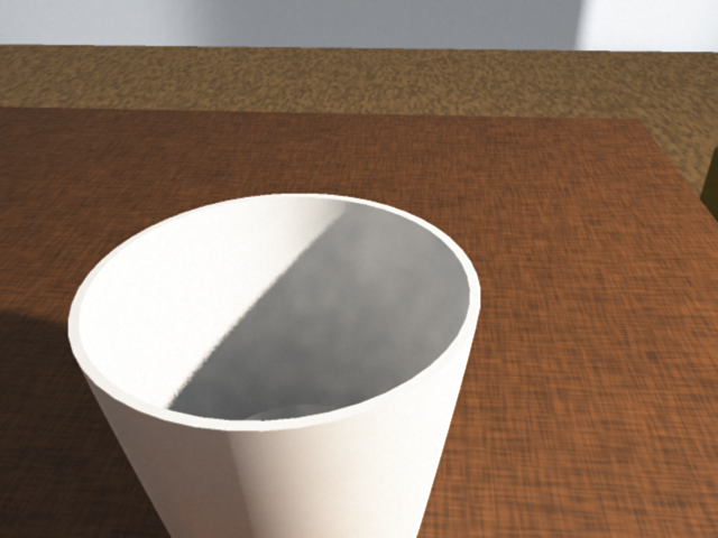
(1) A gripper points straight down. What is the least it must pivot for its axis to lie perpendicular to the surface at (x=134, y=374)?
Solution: 83°
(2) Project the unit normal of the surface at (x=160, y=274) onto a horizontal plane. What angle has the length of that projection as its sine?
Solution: 83°
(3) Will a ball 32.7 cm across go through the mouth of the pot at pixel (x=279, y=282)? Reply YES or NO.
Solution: NO
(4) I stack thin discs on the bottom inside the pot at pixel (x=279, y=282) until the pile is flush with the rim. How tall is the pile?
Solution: 14.7 cm
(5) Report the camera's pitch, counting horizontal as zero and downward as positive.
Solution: 33°
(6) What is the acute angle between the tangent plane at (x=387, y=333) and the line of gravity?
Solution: 8°
